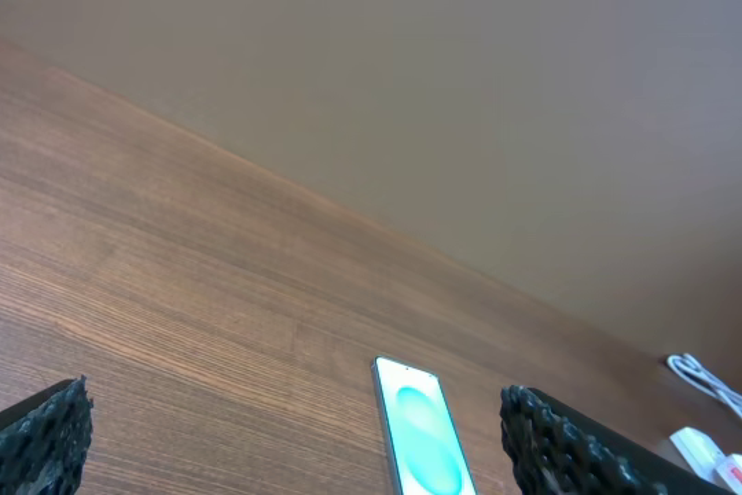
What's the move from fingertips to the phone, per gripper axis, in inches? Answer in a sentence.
For the tool tip to get to the phone, move it 3.5 inches right, 8.3 inches down and 6.3 inches forward.
